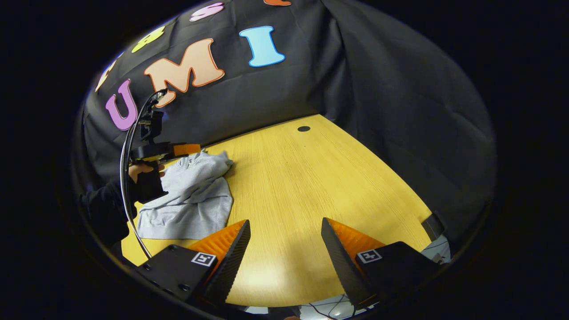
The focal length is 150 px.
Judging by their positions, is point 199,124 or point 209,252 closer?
point 209,252

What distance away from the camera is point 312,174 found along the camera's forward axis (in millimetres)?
390

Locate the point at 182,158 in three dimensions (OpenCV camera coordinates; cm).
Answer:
(-52.8, -2.8, 59.9)

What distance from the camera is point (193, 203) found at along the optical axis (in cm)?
35.2

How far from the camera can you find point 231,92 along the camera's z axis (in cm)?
55.3

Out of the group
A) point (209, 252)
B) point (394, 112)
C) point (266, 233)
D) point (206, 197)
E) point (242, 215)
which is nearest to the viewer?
point (209, 252)

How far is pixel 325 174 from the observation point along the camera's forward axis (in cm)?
37.9

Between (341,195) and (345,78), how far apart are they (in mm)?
736

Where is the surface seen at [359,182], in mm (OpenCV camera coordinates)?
(190, 53, 327)

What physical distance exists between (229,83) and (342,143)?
57.0 centimetres

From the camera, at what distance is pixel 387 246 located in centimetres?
6.3

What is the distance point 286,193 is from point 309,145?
23.9cm

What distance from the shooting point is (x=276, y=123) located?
2.359 ft

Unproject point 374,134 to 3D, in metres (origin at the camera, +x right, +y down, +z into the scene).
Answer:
(0.524, -0.195, 0.708)

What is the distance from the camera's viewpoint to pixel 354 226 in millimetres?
241

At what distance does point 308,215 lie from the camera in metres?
0.29

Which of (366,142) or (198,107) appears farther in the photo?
(366,142)

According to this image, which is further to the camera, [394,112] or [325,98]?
[325,98]

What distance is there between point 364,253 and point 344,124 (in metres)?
0.84

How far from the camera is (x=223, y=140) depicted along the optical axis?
705mm

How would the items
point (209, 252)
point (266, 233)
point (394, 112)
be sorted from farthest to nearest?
point (394, 112) > point (266, 233) > point (209, 252)

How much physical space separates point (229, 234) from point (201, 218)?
272 mm

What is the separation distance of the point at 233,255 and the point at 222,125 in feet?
2.25
